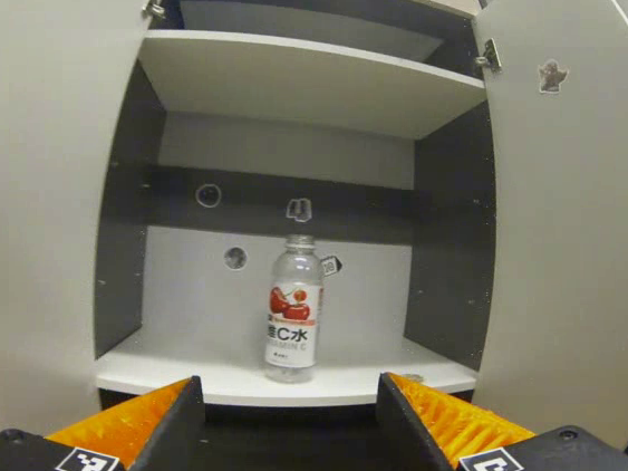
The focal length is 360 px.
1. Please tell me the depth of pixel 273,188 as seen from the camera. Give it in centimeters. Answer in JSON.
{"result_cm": 60.6}
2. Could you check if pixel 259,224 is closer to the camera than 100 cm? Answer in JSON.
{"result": true}
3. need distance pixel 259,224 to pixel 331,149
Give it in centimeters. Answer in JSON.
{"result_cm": 20.1}
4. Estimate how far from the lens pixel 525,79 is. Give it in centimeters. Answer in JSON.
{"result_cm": 33.6}
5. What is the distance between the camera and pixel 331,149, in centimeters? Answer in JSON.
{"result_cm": 63.0}
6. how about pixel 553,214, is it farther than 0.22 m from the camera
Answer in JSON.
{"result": true}
